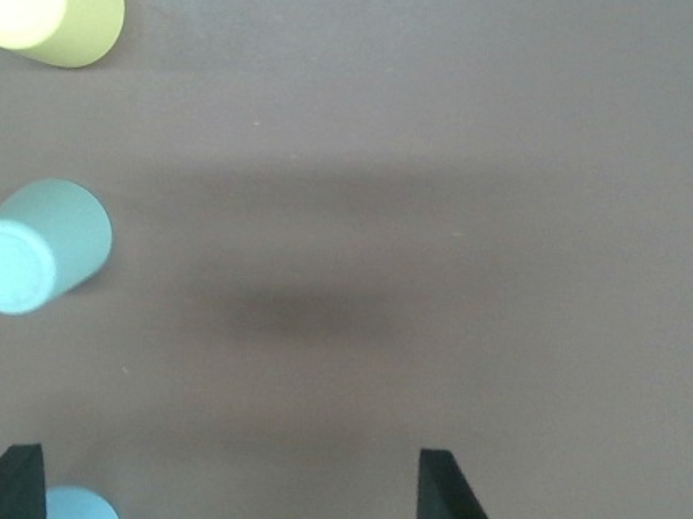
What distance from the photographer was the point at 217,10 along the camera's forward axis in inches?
15.22

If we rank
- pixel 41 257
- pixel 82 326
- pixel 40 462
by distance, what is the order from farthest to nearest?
pixel 82 326, pixel 41 257, pixel 40 462

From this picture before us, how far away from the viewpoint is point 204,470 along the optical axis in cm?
48.3

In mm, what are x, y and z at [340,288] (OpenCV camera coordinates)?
(-5, 20, 448)

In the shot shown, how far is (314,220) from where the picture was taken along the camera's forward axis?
43.2cm

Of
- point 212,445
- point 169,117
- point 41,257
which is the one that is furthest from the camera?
point 212,445

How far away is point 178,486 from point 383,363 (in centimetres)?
18.6

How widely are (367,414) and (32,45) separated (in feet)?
1.092

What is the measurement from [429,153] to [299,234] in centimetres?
10.2

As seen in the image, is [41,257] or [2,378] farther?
[2,378]

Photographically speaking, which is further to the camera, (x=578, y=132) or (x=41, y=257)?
(x=578, y=132)

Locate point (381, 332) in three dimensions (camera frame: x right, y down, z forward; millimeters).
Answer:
(24, 52, 460)

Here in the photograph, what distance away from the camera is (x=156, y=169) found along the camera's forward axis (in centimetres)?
41.3

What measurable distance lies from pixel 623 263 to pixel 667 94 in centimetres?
11.5

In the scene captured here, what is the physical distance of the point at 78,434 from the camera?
466 mm

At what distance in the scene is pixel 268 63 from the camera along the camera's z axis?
1.309 feet

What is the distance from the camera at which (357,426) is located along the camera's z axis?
1.576 feet

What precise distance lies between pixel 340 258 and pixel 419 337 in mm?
82

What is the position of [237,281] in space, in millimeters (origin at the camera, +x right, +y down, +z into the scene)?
(-77, 15, 440)

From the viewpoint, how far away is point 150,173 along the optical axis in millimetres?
413

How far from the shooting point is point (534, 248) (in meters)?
0.450

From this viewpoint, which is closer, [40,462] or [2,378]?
[40,462]

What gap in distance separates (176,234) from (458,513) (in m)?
0.340
